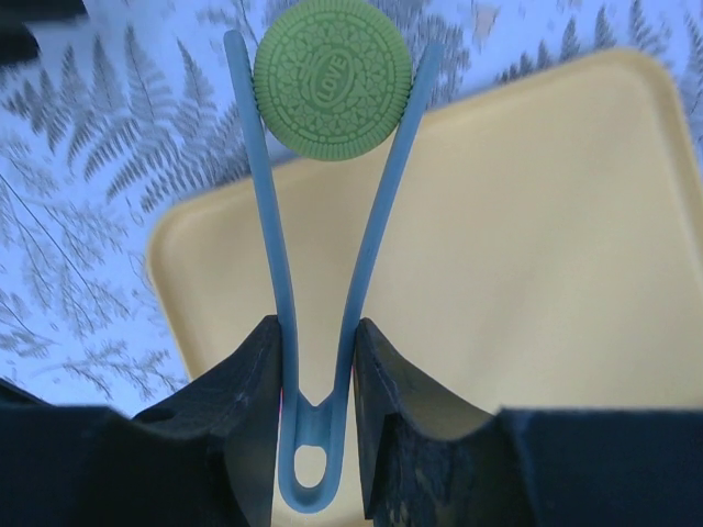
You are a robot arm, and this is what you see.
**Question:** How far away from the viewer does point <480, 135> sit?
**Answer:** 27.5cm.

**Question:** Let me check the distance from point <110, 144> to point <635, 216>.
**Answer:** 30.7cm.

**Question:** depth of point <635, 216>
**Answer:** 28.3cm.

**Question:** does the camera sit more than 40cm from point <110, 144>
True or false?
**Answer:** False.

